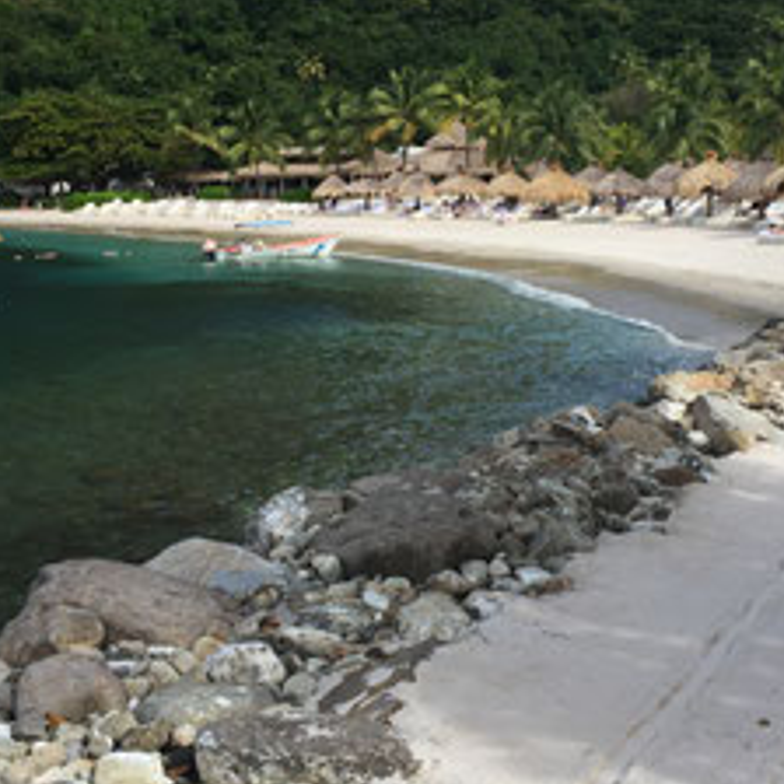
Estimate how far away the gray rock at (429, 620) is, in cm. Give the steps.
Endpoints: (396, 618), (471, 619)
Physical span ≈ 40.0 cm
Span in pixels = √((471 - 396)² + (619 - 618)²) = 75 px
Focal length ≈ 1030 px
Depth = focal length × physical span / span in pixels = 1030 × 40.0 / 75 = 549.3 cm
